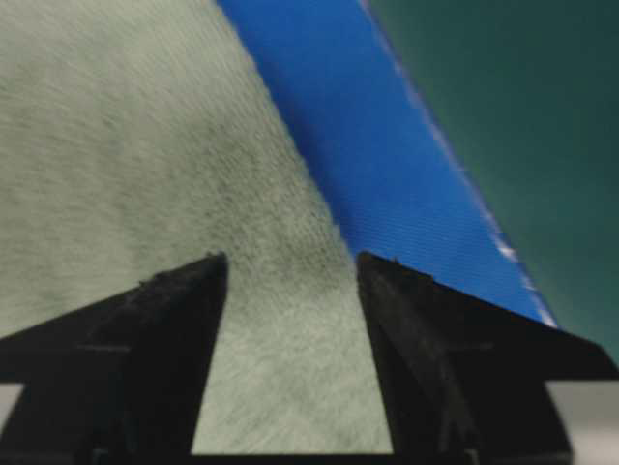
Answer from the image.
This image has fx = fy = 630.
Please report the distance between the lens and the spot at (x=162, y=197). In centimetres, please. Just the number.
21.5
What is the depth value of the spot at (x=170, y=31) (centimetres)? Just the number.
21.9
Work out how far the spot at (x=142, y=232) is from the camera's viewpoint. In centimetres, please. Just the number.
21.3
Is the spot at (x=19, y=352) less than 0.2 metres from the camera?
yes
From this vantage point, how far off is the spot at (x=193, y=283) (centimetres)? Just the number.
12.3
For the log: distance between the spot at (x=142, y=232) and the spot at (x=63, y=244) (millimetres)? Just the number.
26
